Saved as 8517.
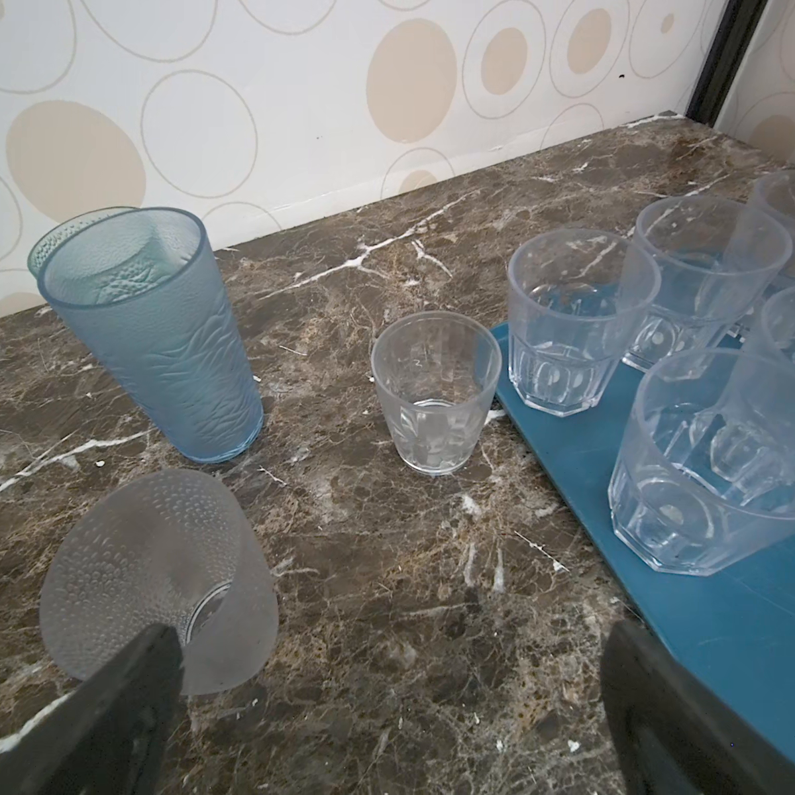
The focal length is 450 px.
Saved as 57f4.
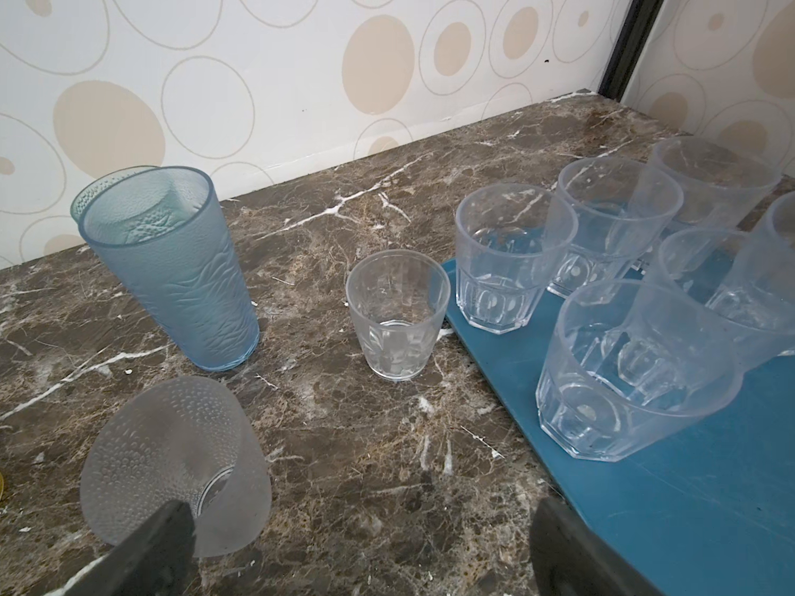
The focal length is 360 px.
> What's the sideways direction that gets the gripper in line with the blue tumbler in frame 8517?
Left.
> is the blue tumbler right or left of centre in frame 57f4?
Left.
